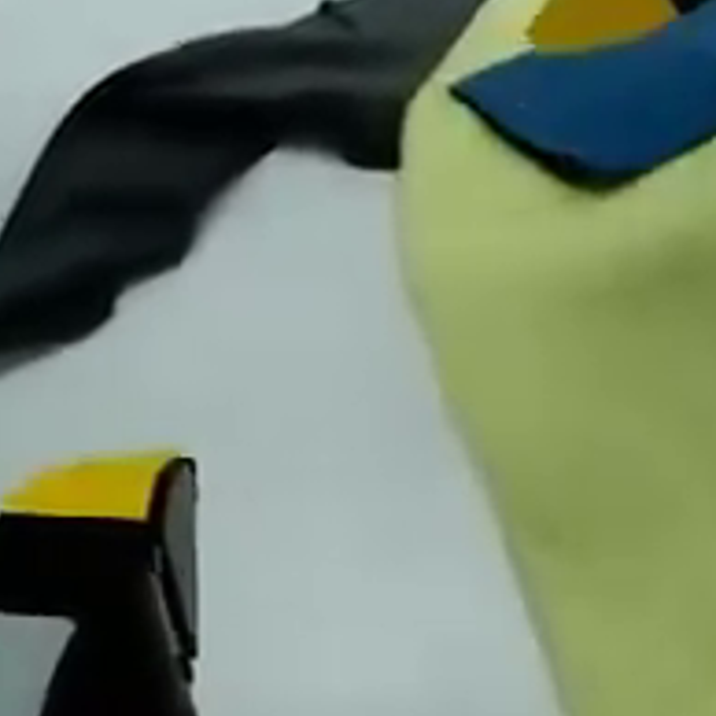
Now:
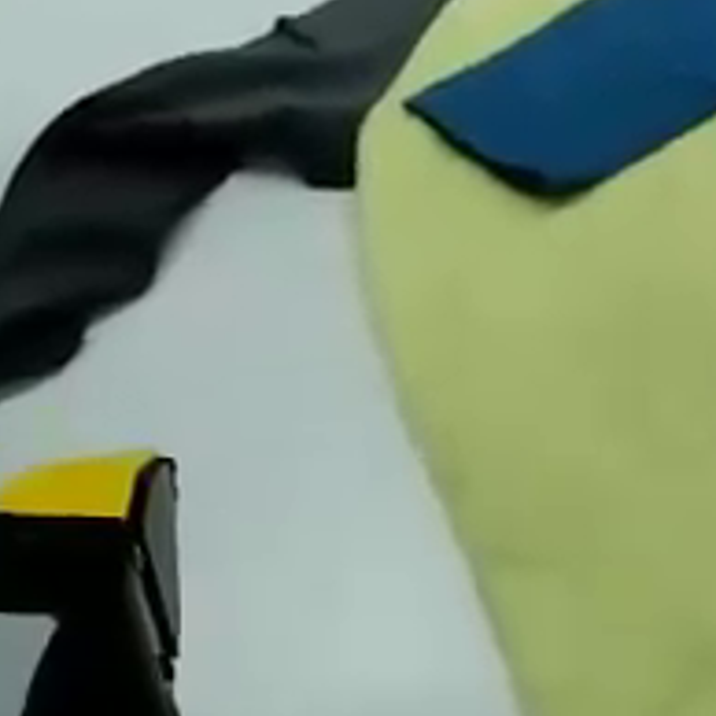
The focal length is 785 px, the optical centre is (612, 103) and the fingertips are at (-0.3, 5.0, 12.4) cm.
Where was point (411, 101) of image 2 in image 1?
[455, 87]
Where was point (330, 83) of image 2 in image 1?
[373, 65]
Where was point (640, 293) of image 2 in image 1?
[678, 284]
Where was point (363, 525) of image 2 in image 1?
[398, 501]
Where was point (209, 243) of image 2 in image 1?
[247, 217]
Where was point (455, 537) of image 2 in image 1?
[493, 516]
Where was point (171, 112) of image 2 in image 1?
[211, 87]
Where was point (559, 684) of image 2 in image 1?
[590, 665]
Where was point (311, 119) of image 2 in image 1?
[354, 100]
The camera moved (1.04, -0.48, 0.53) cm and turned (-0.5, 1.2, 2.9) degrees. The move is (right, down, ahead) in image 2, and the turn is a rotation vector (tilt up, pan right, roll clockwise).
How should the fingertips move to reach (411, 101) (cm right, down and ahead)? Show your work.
Match in image 1: (455, 87)
Lens distortion: too large to triangulate
Depth ≈ 31.5 cm
Right of the camera = (x - centre x) * depth / focal length = (411 - 612) * 31.5 / 785 = -8.1 cm
Down from the camera = (y - centre y) * depth / focal length = (101 - 103) * 31.5 / 785 = -0.1 cm
From the fingertips = (right, down, depth) - fingertips = (-8.1, -0.1, 31.5) - (-0.3, 5.0, 12.4) = (-7.8, -5.1, 19.1) cm
Would the fingertips close on that exact spot? no
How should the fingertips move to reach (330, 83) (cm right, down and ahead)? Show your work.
Match in image 1: (373, 65)
Lens distortion: too large to triangulate
Depth ≈ 33.0 cm
Right of the camera ≈ -12.4 cm
Down from the camera ≈ -0.9 cm
From the fingertips = (right, down, depth) - fingertips = (-12.4, -0.9, 33.0) - (-0.3, 5.0, 12.4) = (-12.1, -5.9, 20.6) cm
Would the fingertips close on that exact spot? no
